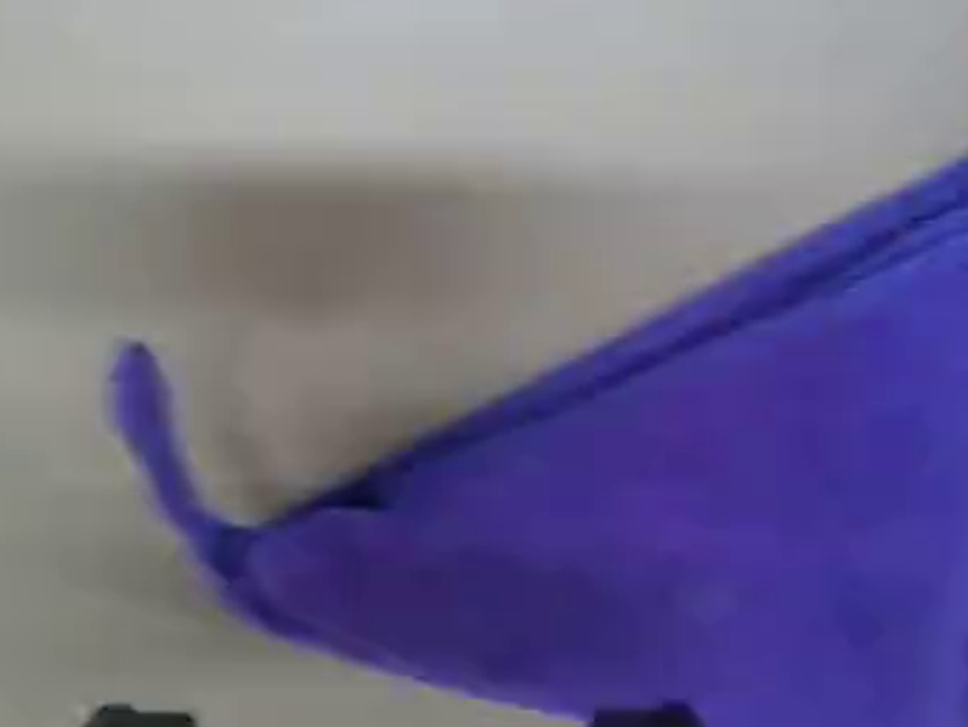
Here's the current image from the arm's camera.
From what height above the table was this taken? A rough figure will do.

9 inches

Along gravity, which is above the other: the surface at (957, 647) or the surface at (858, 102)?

the surface at (957, 647)

